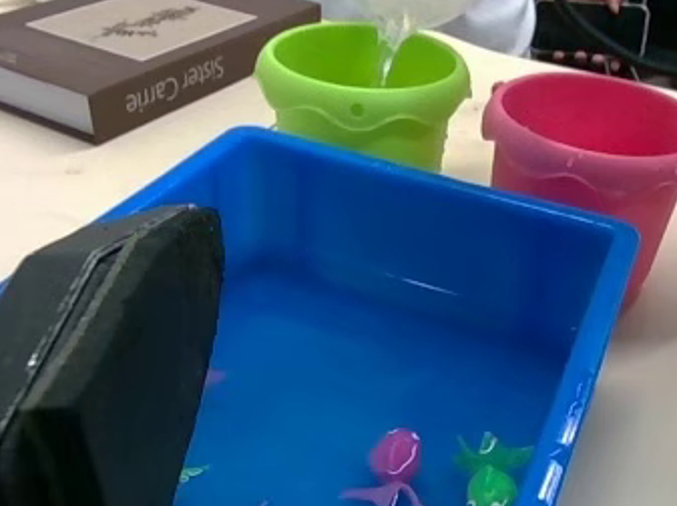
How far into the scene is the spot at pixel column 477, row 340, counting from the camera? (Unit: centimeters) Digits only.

34.4

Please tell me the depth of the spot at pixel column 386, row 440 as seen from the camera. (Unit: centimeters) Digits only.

28.4

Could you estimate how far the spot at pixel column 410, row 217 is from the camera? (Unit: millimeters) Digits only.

342

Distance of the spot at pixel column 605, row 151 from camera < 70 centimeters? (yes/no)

yes

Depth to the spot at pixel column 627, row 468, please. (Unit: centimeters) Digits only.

29.1

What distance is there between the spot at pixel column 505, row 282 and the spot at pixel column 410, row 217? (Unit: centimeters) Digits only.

4.9

